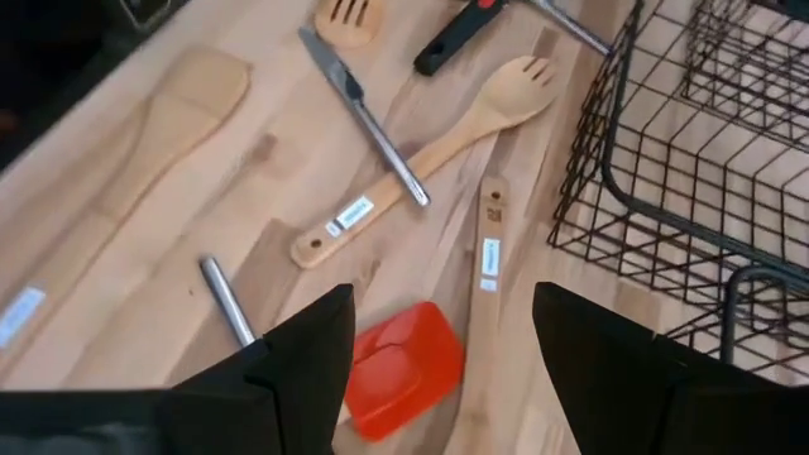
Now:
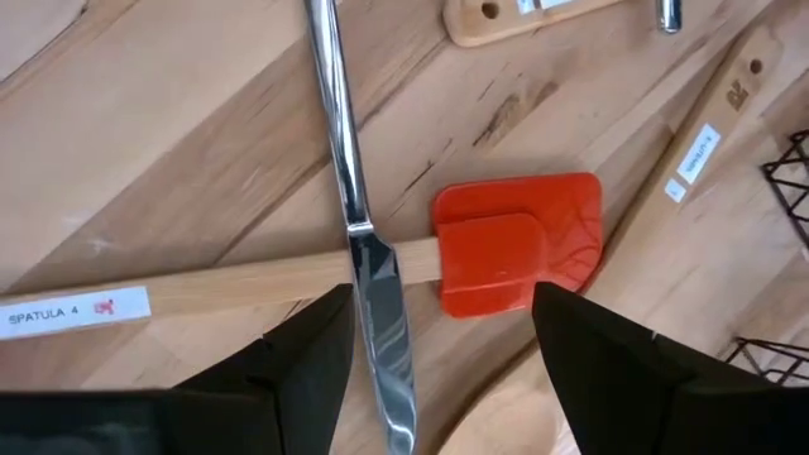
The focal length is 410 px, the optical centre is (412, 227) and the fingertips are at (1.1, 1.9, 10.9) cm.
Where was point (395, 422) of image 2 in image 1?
out of view
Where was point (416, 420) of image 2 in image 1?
out of view
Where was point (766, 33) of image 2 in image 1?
[490, 178]
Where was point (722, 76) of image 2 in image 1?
[479, 209]
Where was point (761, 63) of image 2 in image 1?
[498, 192]
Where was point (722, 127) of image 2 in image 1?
[496, 235]
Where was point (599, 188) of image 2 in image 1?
[437, 308]
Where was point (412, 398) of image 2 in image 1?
out of view
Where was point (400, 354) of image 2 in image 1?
out of view
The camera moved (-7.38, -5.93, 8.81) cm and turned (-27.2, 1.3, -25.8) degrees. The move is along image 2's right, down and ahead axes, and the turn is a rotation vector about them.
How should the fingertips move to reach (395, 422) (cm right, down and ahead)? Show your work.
In image 1: out of view, so can't triangulate
Depth by eye ≈ 18.1 cm
Right of the camera = (x - centre x) * depth / focal length = (395 - 412) * 18.1 / 410 = -0.8 cm
Down from the camera = (y - centre y) * depth / focal length = (422 - 227) * 18.1 / 410 = 8.6 cm
Offset = (right, down, depth) - fingertips = (-0.8, 8.6, 18.1) - (1.1, 1.9, 10.9) = (-1.9, 6.7, 7.2) cm
Between the fingers? no
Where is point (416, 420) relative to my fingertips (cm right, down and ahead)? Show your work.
In image 1: out of view, so can't triangulate
Depth by eye ≈ 18.4 cm
Right of the camera = (x - centre x) * depth / focal length = (416 - 412) * 18.4 / 410 = 0.2 cm
Down from the camera = (y - centre y) * depth / focal length = (420 - 227) * 18.4 / 410 = 8.7 cm
Offset = (right, down, depth) - fingertips = (0.2, 8.7, 18.4) - (1.1, 1.9, 10.9) = (-0.9, 6.8, 7.5) cm
Between the fingers? no
